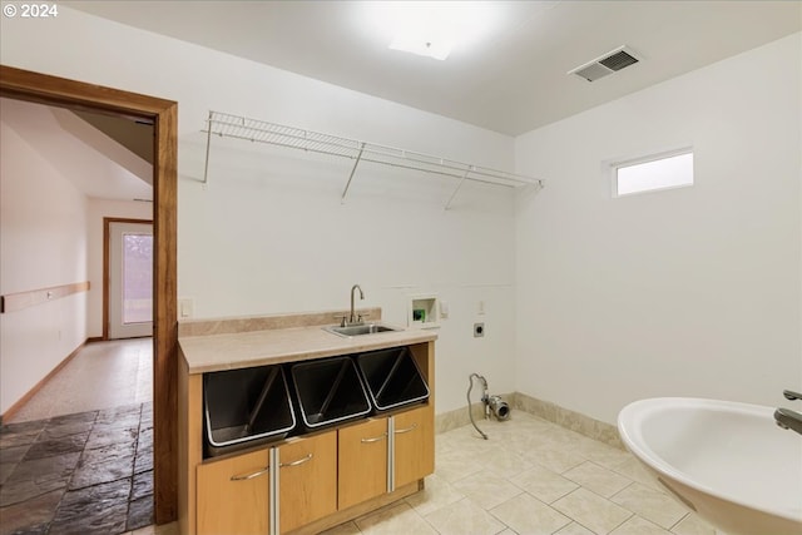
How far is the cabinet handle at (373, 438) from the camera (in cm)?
186.4
